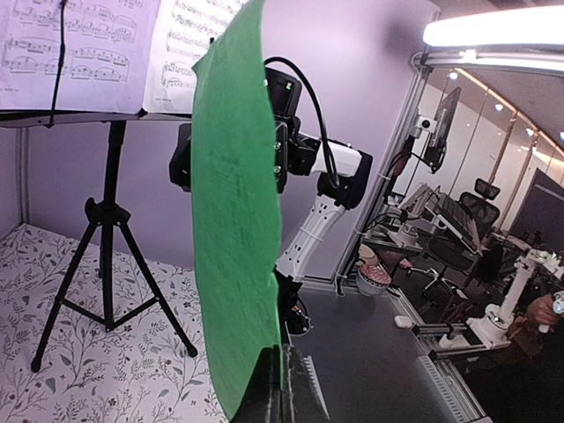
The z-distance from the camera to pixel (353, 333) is 74 centimeters.
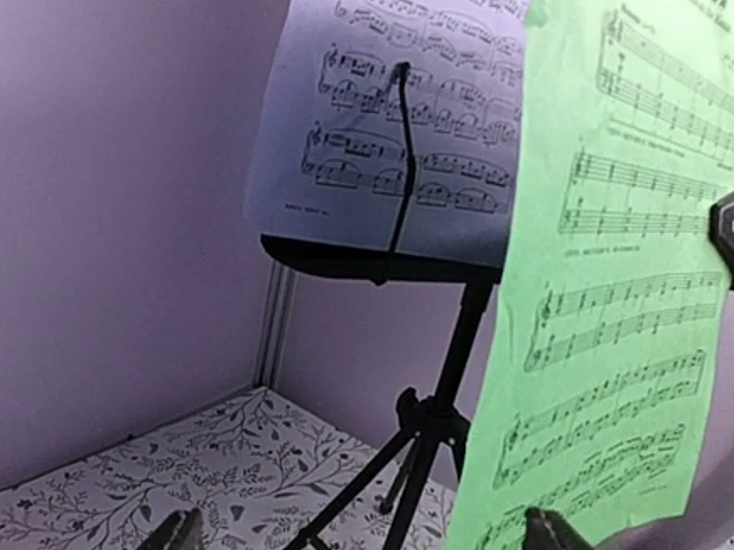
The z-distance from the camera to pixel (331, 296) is 96 centimeters.
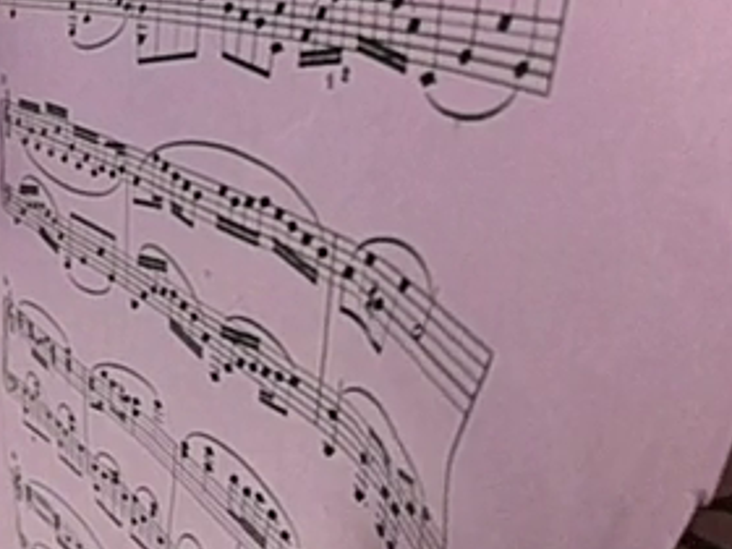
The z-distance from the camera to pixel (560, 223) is 8 centimeters.
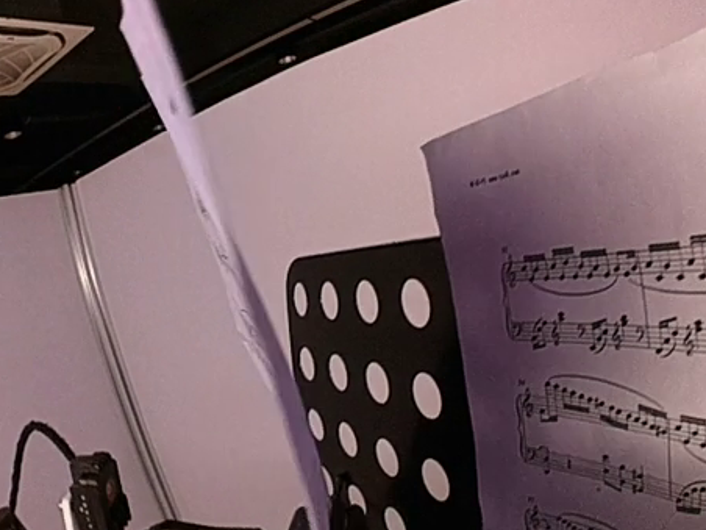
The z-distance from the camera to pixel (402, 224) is 67 centimeters.
